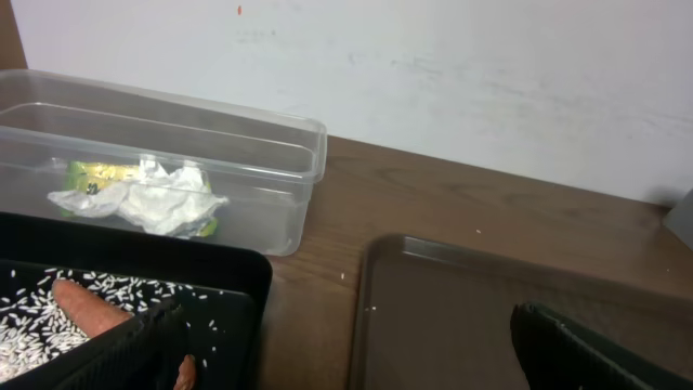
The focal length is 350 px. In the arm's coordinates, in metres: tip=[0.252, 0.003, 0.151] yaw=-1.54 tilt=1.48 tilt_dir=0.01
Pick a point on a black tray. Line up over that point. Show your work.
Black tray: pixel (44, 244)
Spot straight below the gripper: below the picture
Error right in the picture ≈ -0.212 m
Error up in the picture ≈ 0.149 m
Picture right, in the arm's axes = (cos(yaw), sin(yaw)) = (cos(-1.54), sin(-1.54)) = (0.031, -1.000)
Picture up, in the arm's axes = (-sin(yaw), cos(yaw)) = (1.000, 0.031)
Move = error right * picture right + error up * picture up = -0.212 * (0.031, -1.000) + 0.149 * (1.000, 0.031) = (0.142, 0.217) m
Target = tip + move = (0.252, 0.003) + (0.142, 0.217) = (0.394, 0.220) m
Length of the move = sqrt(0.142^2 + 0.217^2) = 0.259 m
Already lined up (within 0.02 m)? 0.259 >= 0.02, so no
